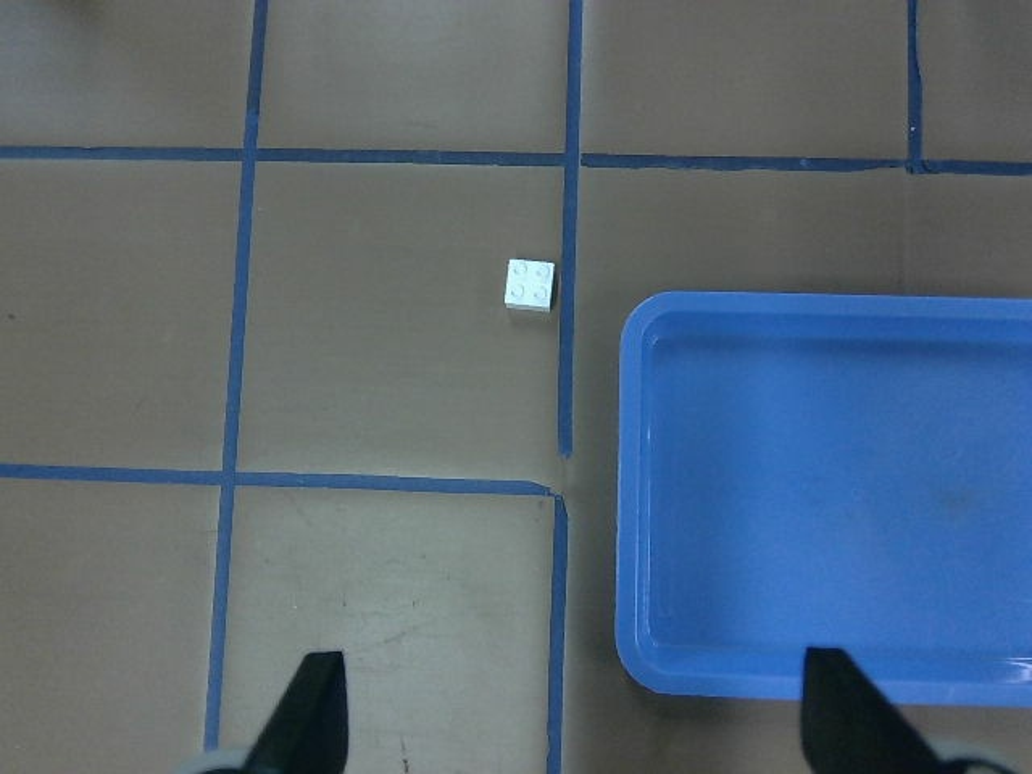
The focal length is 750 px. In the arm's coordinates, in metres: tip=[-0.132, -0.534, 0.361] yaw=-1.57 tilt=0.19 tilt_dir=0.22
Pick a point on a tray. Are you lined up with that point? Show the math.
Tray: at (826, 450)
Where the gripper would land: (561, 513)
Offset right in the image ~ 0.186 m
Offset up in the image ~ 0.043 m
Image right, in the arm's axes = (cos(yaw), sin(yaw)) = (cos(-1.57), sin(-1.57)) = (0.001, -1.000)
Image up, in the arm's axes = (-sin(yaw), cos(yaw)) = (1.000, 0.001)
Move = offset right * image right + offset up * image up = 0.186 * (0.001, -1.000) + 0.043 * (1.000, 0.001) = (0.043, -0.186) m
Goal = tip + move = (-0.132, -0.534) + (0.043, -0.186) = (-0.089, -0.720) m
Distance to move = sqrt(0.043**2 + (-0.186)**2) = 0.191 m
Lined up (within 0.02 m)? 0.191 >= 0.02, so no
